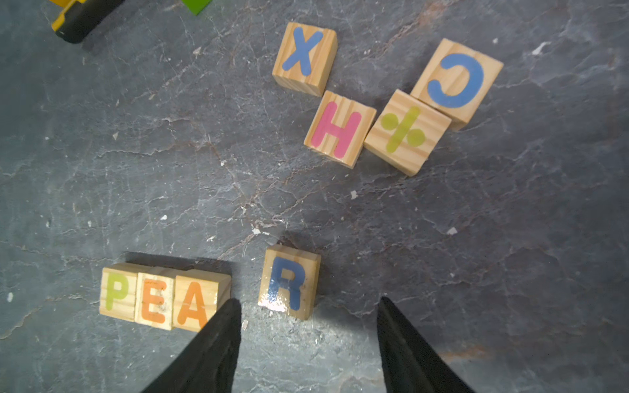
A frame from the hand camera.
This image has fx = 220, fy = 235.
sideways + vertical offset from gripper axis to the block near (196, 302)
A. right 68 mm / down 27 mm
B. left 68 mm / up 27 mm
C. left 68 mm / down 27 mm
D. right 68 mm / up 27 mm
C.

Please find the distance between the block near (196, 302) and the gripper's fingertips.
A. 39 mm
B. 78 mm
B.

